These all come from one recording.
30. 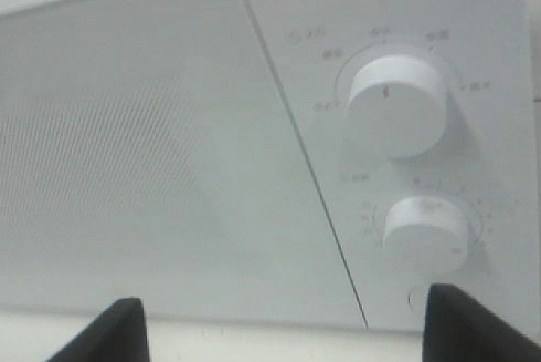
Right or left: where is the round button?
right
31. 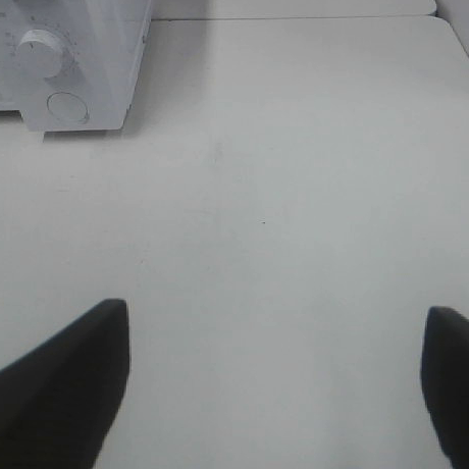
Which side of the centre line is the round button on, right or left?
left
